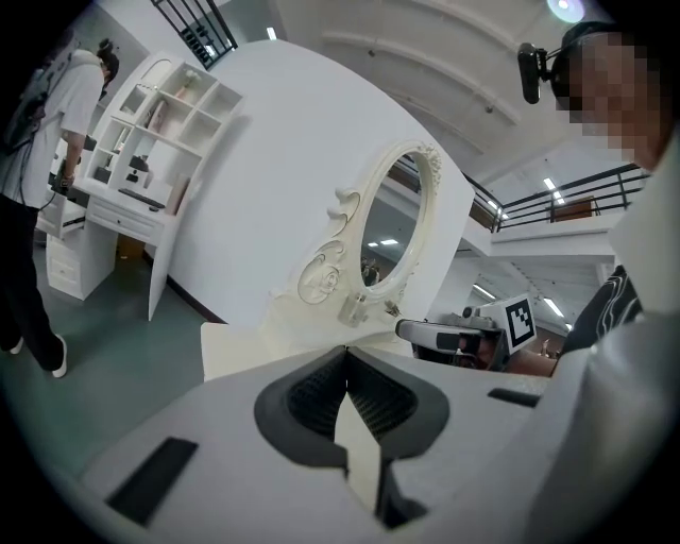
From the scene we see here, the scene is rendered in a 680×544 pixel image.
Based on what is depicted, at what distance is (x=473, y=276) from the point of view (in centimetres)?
372.7

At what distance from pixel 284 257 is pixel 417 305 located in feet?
3.283

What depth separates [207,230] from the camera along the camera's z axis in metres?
1.122

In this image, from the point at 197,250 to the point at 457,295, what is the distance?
204.47 inches

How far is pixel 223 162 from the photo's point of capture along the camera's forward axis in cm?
107.4

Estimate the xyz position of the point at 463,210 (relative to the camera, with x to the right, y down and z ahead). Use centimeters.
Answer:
(97.1, -47.3, 105.5)

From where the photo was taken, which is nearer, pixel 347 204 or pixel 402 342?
pixel 347 204

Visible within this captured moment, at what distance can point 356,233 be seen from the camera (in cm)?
42.0

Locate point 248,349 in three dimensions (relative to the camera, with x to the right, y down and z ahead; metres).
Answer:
(-0.203, 0.171, 0.298)

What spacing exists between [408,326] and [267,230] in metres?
1.216

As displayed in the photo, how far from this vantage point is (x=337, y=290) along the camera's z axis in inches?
18.67

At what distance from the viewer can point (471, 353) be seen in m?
0.156

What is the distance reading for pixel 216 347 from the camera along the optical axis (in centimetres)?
25.2

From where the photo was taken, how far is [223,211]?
111.3 centimetres

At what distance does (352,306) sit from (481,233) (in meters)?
3.590

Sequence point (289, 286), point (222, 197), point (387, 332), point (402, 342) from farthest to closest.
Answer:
point (222, 197)
point (402, 342)
point (387, 332)
point (289, 286)

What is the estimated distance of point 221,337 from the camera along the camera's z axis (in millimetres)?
281

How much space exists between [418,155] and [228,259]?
141.8 cm

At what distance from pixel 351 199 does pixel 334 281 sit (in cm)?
21.4

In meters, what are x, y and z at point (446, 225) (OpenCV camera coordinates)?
(0.704, -0.299, 0.945)

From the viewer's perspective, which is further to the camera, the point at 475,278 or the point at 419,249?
the point at 475,278

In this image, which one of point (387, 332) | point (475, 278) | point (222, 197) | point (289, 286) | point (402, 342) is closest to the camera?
point (289, 286)

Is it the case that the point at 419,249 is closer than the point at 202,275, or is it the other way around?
the point at 419,249
